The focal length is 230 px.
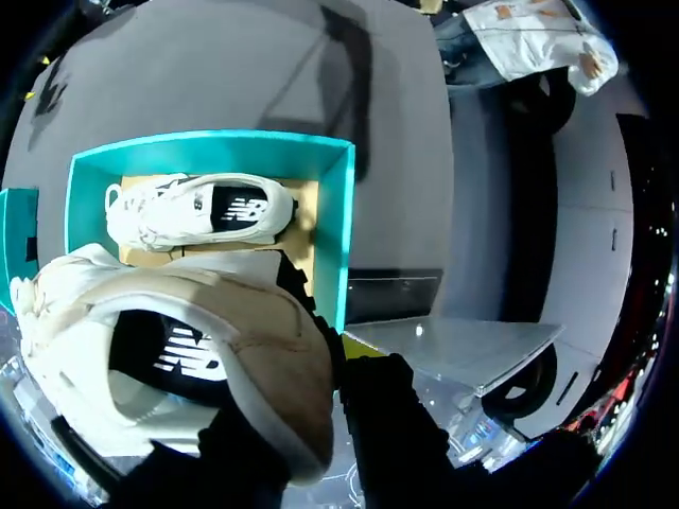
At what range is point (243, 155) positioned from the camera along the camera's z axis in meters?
0.23

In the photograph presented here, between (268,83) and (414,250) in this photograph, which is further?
(414,250)

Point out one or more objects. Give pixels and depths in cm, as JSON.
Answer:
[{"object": "white shoe", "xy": [203, 208], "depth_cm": 20.5}]

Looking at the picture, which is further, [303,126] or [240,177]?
[303,126]

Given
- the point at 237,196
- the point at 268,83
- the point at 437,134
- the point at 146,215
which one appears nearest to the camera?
the point at 146,215

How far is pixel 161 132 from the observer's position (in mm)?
257

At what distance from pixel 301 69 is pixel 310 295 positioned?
40.4 cm

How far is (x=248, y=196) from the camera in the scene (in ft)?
0.89

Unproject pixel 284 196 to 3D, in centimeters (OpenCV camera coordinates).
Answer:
(-4.9, -5.9, 22.5)

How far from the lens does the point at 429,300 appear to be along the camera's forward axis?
435 mm

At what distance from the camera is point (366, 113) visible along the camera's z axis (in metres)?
0.34

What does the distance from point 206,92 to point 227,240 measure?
28.5cm

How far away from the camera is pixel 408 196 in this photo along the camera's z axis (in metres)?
0.39

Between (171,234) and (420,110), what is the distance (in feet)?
1.59

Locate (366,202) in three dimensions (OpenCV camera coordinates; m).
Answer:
(0.058, -0.087, 0.368)

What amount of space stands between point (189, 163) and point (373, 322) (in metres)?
0.40

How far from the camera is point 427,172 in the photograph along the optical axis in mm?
391

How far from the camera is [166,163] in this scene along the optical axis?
0.728 feet
